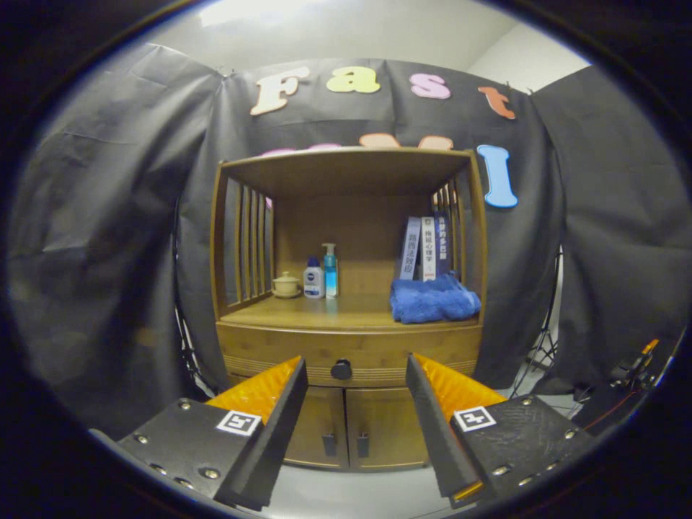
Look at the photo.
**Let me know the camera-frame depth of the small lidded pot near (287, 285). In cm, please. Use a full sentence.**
The z-distance from the camera to the small lidded pot near (287, 285) is 69.2 cm.

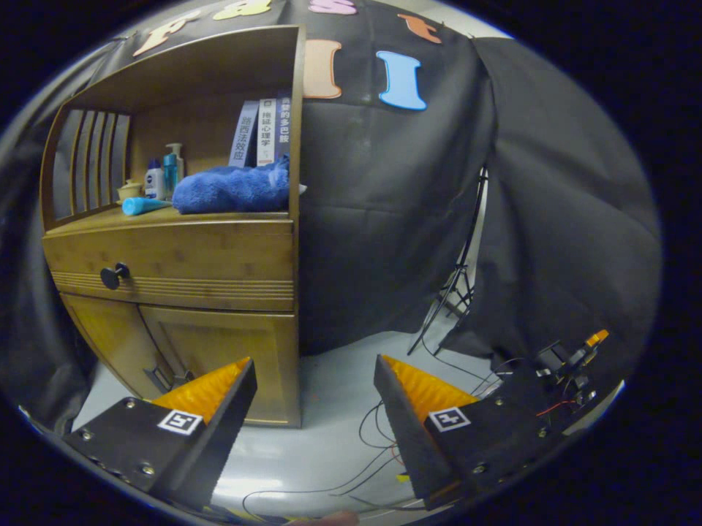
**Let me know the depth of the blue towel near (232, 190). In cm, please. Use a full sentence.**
The z-distance from the camera to the blue towel near (232, 190) is 25.3 cm.

